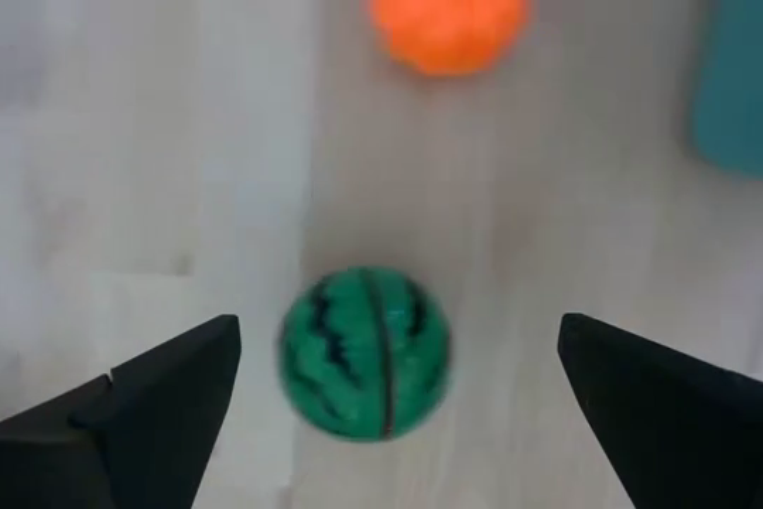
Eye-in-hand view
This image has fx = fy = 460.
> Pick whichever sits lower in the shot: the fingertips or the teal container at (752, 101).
the fingertips
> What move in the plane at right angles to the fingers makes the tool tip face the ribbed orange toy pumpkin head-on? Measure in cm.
right: 1.6, then up: 7.2
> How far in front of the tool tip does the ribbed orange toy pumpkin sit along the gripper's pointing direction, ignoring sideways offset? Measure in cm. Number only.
5.8
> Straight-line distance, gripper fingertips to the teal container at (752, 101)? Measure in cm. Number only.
12.5
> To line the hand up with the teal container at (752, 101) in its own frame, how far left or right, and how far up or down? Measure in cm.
right: 10.4, then up: 5.4
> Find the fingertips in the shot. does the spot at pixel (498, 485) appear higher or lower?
lower
